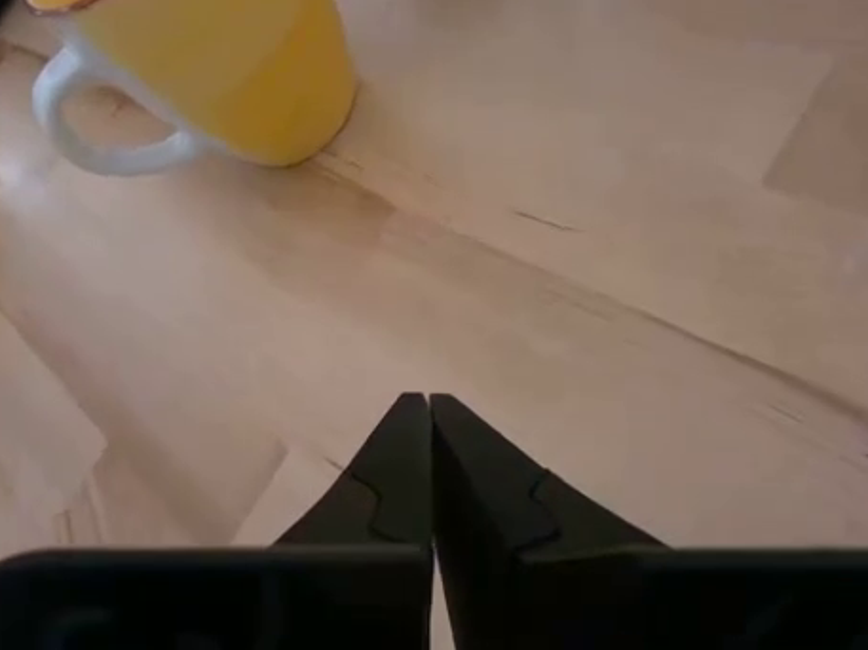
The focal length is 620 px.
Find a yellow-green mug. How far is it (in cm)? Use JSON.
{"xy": [211, 38], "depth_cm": 19.4}
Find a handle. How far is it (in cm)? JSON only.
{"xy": [122, 162], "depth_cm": 24.5}
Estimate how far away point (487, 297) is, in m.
0.198
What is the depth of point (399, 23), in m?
0.269
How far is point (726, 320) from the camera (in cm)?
16.3
